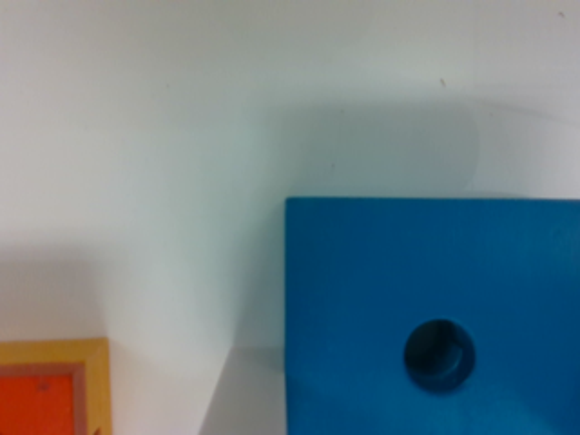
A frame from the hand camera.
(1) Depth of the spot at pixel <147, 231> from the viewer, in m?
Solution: 0.146 m.
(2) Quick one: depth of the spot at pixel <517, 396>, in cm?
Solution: Close to 12.0 cm.
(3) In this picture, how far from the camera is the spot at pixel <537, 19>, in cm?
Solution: Around 14.8 cm.
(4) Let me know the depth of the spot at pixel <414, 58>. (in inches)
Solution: Maybe 5.8 in.
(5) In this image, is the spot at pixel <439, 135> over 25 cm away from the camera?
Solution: Nope.
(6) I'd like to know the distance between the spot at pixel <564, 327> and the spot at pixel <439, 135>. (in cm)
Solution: Close to 5.7 cm.
